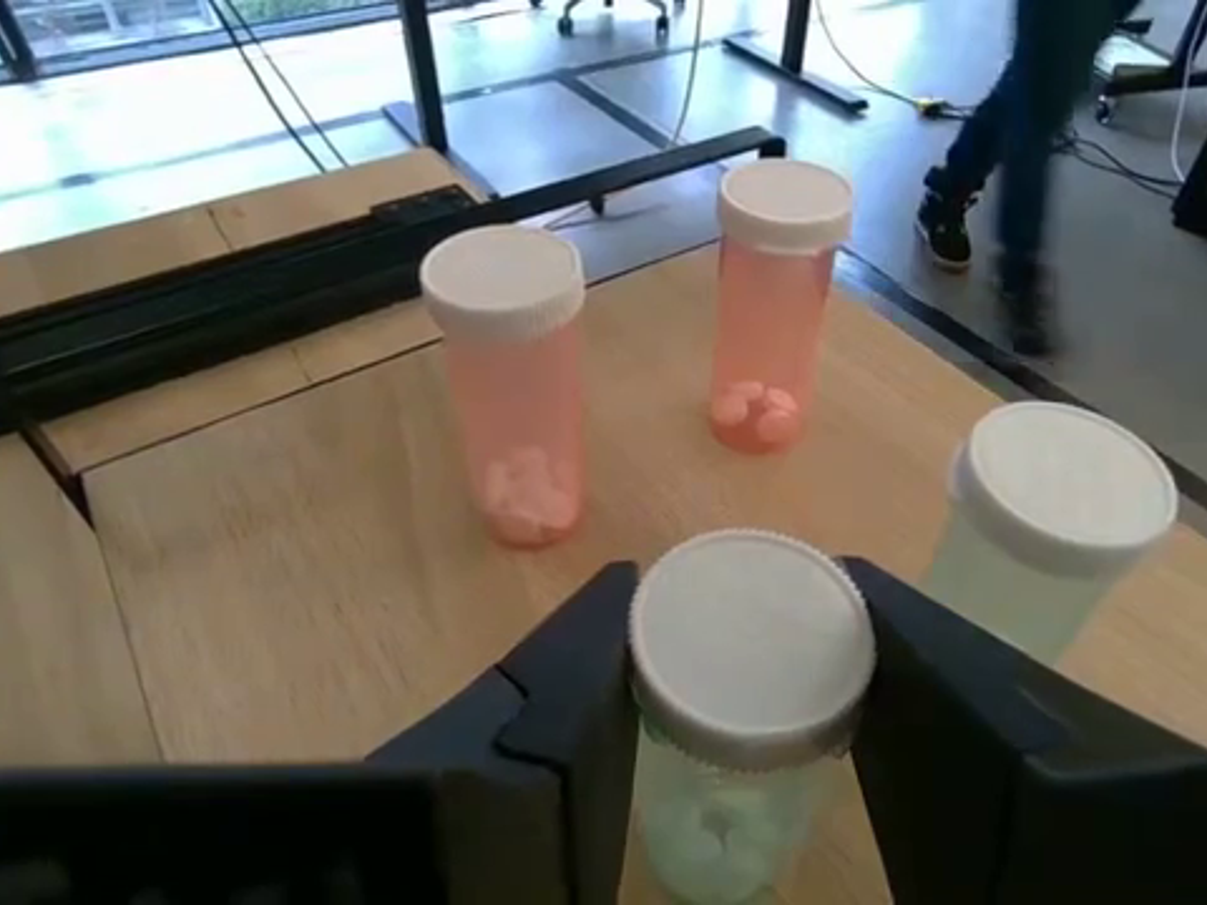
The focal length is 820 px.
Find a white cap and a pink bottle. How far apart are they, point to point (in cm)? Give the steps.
White cap: at (748, 617), depth ≈ 8.5 cm
Pink bottle: at (504, 272), depth ≈ 13.4 cm
Difference in the image plane ≈ 5.8 cm
Depth difference = 13.4 - 8.5 = 4.9 cm
Total distance = √(difference in the image plane² + depth difference²) = √(5.8² + 4.9²) = 7.6 cm
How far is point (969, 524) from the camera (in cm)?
10.6
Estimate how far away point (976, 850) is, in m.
0.07
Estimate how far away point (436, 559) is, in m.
0.17
